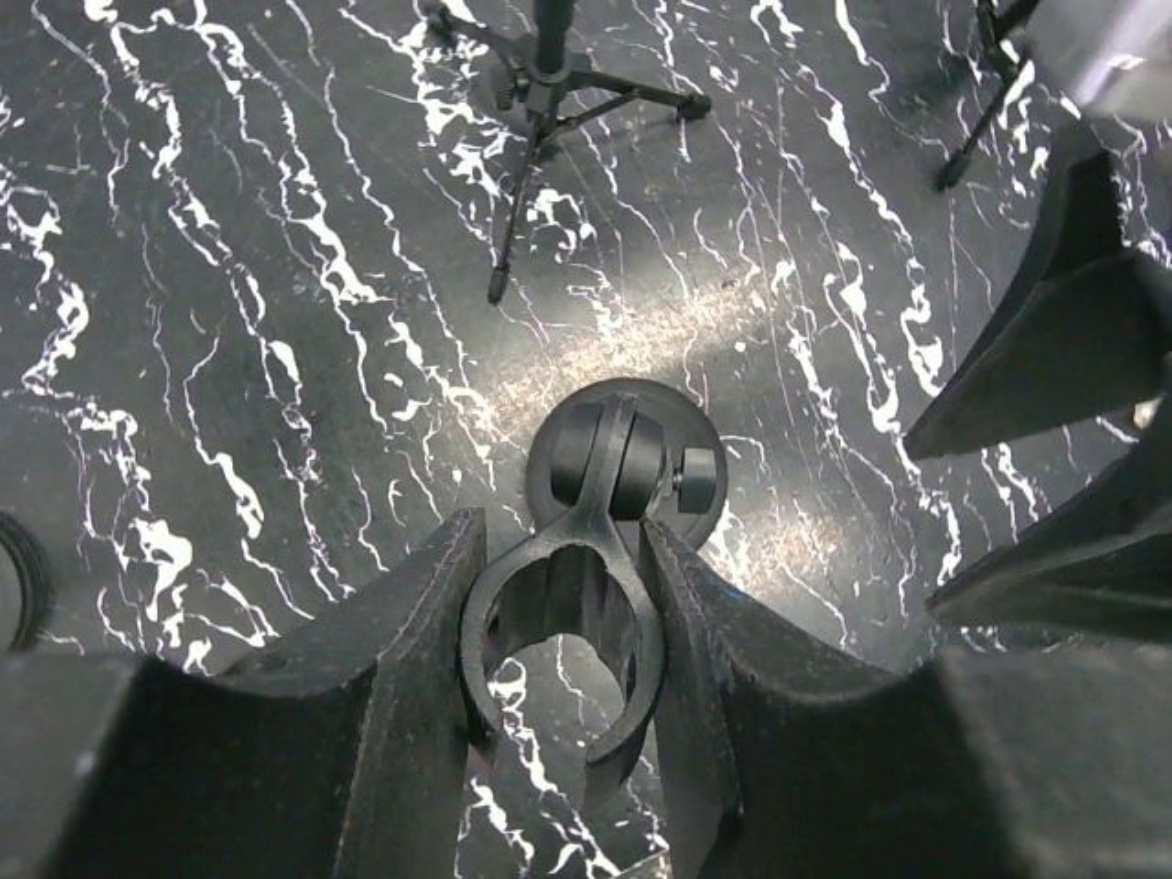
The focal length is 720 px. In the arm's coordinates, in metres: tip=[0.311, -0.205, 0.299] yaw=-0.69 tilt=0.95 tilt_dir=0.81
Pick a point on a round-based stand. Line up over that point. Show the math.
Round-based stand: at (685, 425)
Spot straight below the gripper: (563, 532)
Gap right in the picture ≈ 0.096 m
Gap up in the picture ≈ 0.051 m
Picture right, in the arm's axes = (cos(yaw), sin(yaw)) = (cos(-0.69), sin(-0.69)) = (0.771, -0.637)
Picture up, in the arm's axes = (-sin(yaw), cos(yaw)) = (0.637, 0.771)
Move = gap right * picture right + gap up * picture up = 0.096 * (0.771, -0.637) + 0.051 * (0.637, 0.771) = (0.107, -0.022) m
Goal = tip + move = (0.311, -0.205) + (0.107, -0.022) = (0.418, -0.227) m
Length of the move = sqrt(0.107^2 + (-0.022)^2) = 0.109 m
Lined up before the move (within 0.02 m)? 0.109 >= 0.02, so no
